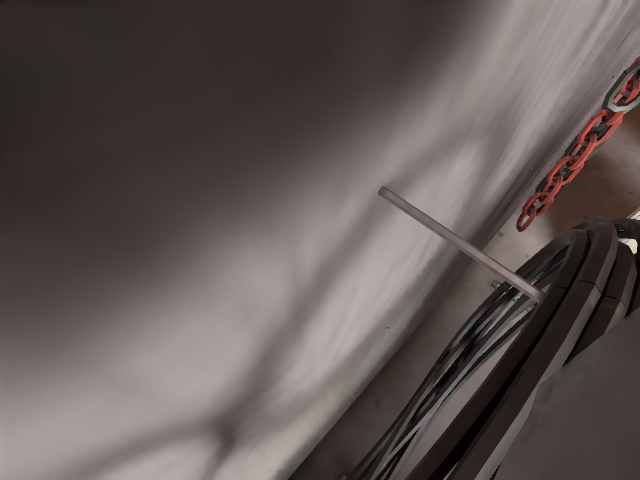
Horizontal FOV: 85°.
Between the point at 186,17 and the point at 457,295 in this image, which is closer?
the point at 186,17

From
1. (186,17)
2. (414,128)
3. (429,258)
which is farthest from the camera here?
(429,258)

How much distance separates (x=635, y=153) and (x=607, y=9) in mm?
2615

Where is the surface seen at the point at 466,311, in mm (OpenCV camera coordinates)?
(691, 337, 1648)

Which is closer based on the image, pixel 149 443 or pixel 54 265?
pixel 54 265

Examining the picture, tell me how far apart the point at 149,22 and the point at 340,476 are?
151.7cm

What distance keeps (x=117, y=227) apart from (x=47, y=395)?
0.06 meters

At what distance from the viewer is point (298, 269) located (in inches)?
7.12

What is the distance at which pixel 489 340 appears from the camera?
1.333 feet

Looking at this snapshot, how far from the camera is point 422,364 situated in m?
1.51

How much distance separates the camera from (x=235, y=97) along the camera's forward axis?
0.09 meters

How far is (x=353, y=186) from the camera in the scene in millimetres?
169

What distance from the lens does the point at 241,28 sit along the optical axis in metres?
0.08

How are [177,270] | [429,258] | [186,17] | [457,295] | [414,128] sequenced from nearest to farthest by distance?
[186,17], [177,270], [414,128], [429,258], [457,295]

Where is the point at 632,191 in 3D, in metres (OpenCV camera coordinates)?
(1.877, -0.291, 2.097)

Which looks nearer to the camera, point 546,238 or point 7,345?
point 7,345

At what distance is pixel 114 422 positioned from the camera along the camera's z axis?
0.450 ft

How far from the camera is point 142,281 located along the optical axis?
0.332 feet

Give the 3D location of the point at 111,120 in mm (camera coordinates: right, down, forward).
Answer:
(-41, -23, 68)

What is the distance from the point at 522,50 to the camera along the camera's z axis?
24.0 cm

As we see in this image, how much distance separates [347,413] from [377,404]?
0.13 meters

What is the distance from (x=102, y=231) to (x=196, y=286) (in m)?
0.05

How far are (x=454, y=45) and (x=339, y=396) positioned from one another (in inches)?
30.77
